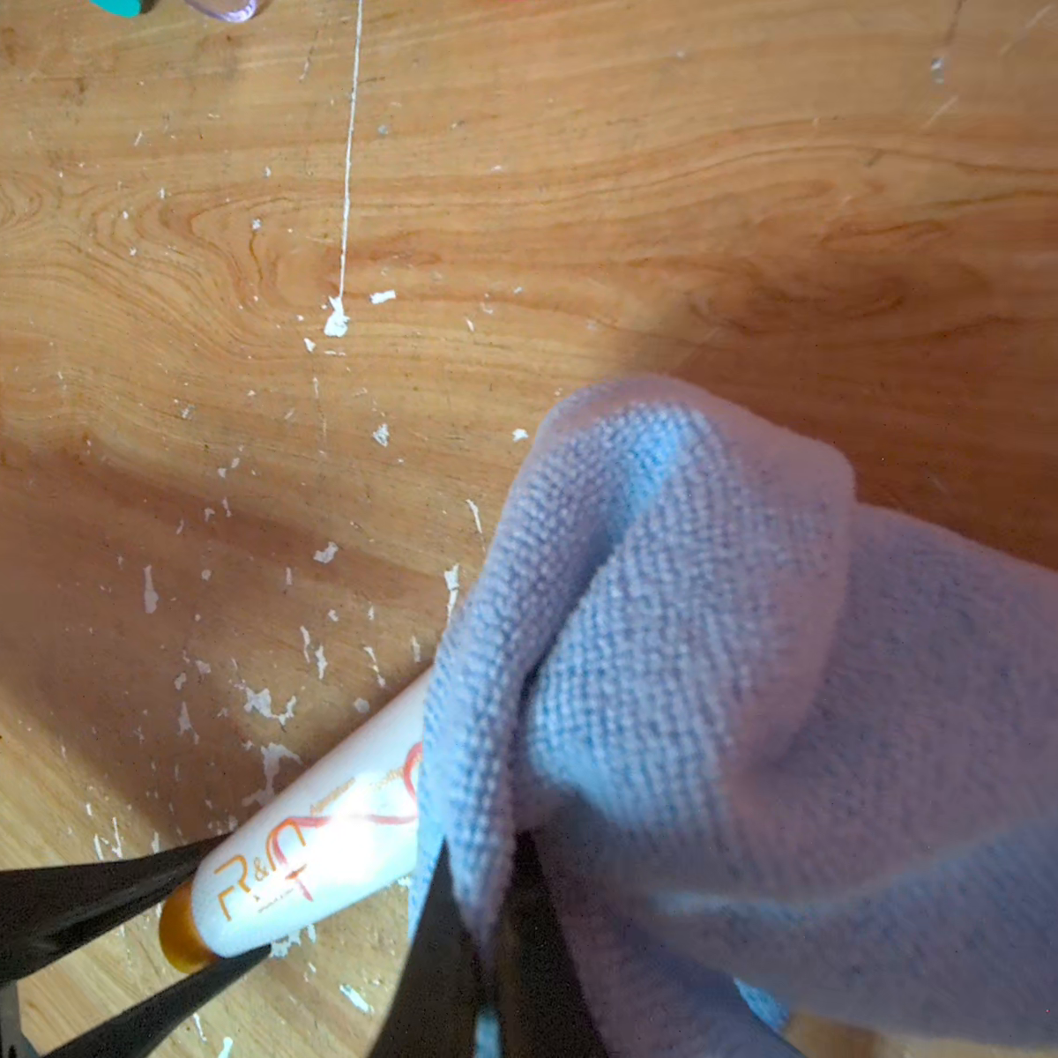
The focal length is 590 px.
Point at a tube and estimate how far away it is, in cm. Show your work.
Location: (327, 843)
Opposite edges: (280, 794), (365, 896)
Size in pixels = sqrt((365 - 280)**2 + (896 - 794)**2) = 133 px
True size ~ 3.7 cm
Distance from the camera = focal length * true size / size in pixels = 590 * 3.7 / 133 = 16.4 cm
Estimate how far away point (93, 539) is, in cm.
27.6
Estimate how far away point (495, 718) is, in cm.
7.8
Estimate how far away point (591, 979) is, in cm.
8.0
